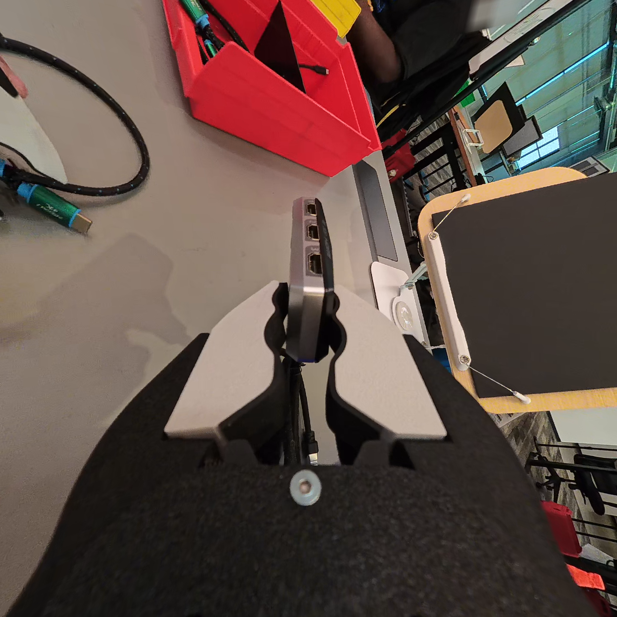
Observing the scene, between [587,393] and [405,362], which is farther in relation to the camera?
[587,393]

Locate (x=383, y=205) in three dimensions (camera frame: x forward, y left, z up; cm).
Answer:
(63.5, -18.3, 25.2)

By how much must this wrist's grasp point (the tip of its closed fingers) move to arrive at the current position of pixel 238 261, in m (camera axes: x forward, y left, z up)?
(0.162, 0.082, 0.045)

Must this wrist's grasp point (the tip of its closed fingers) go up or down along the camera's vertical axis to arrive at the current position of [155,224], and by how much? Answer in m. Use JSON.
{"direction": "up", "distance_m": 0.070}

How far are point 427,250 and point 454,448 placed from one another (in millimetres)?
402

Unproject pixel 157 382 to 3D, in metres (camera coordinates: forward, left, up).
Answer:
(0.074, 0.043, -0.021)

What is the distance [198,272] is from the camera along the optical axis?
10.53 inches

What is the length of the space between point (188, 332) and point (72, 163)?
0.17 metres

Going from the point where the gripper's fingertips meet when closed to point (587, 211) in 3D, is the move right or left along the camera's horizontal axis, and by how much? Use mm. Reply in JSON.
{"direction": "right", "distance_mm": 395}

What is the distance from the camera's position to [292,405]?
23.9 cm

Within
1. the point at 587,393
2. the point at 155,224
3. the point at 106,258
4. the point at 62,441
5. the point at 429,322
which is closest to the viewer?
the point at 62,441

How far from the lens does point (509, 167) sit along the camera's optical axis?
449.7 cm

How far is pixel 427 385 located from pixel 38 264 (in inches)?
10.22

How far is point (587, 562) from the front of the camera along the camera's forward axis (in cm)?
258.9

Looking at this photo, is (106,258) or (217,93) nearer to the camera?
(106,258)

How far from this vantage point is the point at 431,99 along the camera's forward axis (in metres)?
1.15

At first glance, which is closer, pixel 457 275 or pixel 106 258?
pixel 106 258

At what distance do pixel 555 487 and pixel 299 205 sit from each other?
5.15 meters

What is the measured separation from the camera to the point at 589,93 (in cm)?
458.3

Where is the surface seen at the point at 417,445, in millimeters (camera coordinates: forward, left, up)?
(60, -26, -32)

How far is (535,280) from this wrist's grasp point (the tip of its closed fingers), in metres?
0.39

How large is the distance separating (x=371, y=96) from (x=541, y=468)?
4985 mm

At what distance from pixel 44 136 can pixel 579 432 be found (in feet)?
24.02

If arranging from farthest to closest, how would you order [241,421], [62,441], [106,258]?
[106,258] → [62,441] → [241,421]

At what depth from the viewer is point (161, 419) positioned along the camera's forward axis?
0.210ft

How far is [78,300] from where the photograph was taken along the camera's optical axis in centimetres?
19.6

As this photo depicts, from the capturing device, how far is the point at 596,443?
4.63 metres
